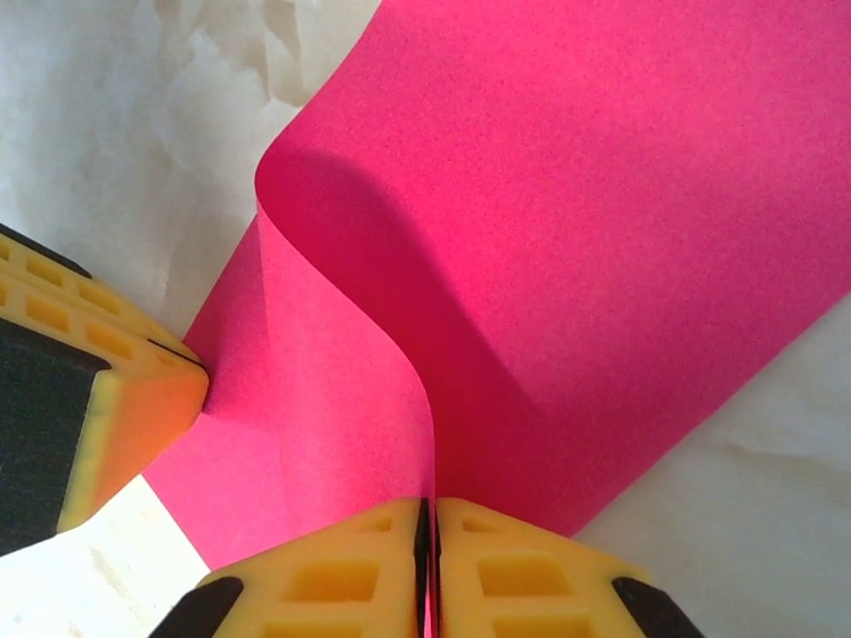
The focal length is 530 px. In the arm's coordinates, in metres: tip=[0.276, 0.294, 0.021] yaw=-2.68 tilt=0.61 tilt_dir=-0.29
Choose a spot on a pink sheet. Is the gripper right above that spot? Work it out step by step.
Pink sheet: at (568, 213)
Going straight down, the gripper lands at: (451, 502)
Offset right in the picture ≈ 0.021 m
Offset up in the picture ≈ 0.054 m
Picture right, in the arm's axes = (cos(yaw), sin(yaw)) = (cos(-2.68), sin(-2.68)) = (-0.895, -0.445)
Picture up, in the arm's axes = (-sin(yaw), cos(yaw)) = (0.445, -0.895)
Move = offset right * picture right + offset up * picture up = 0.021 * (-0.895, -0.445) + 0.054 * (0.445, -0.895) = (0.005, -0.058) m
Target = tip + move = (0.276, 0.294) + (0.005, -0.058) = (0.281, 0.236) m
Length of the move = sqrt(0.005^2 + (-0.058)^2) = 0.058 m
Lined up (within 0.02 m)? 0.058 >= 0.02, so no
